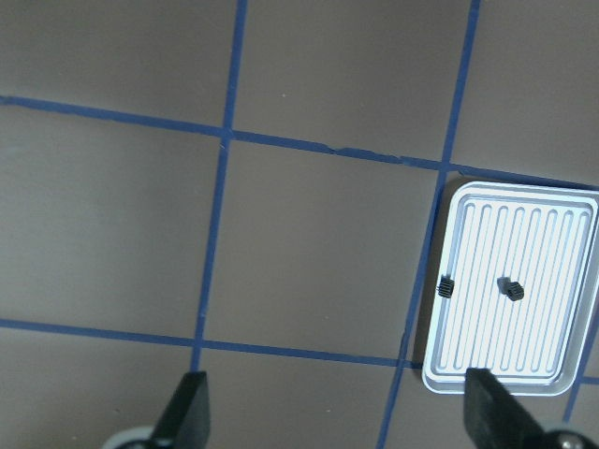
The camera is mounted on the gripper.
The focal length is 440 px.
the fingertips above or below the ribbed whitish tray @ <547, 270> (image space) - Below
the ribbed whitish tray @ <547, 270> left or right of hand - Right
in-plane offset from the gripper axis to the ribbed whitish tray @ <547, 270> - Right 275 millimetres / down 35 millimetres
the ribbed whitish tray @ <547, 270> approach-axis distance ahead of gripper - 349 millimetres
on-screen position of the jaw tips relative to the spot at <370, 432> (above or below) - Above
